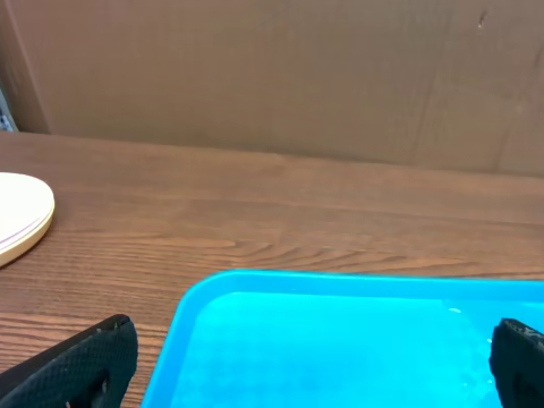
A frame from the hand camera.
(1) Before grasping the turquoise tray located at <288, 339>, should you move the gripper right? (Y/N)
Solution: N
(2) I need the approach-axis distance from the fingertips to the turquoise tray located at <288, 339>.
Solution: Estimated 144 mm.
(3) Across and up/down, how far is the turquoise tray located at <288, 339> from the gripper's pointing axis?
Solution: Go 20 mm to the left and 151 mm down.
